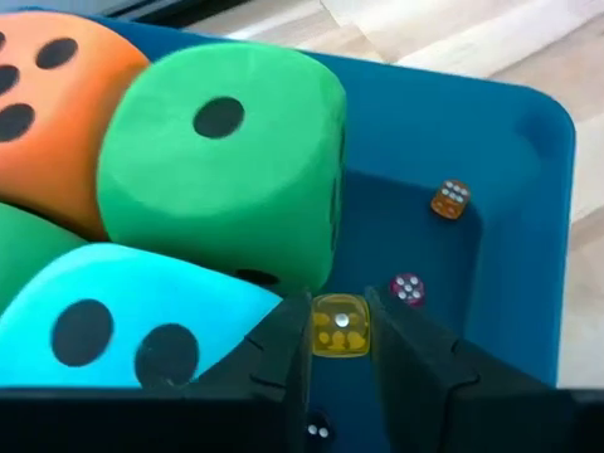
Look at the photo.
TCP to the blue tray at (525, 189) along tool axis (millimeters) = 65
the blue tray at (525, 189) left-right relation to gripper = right
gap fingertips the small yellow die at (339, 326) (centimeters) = 1.3
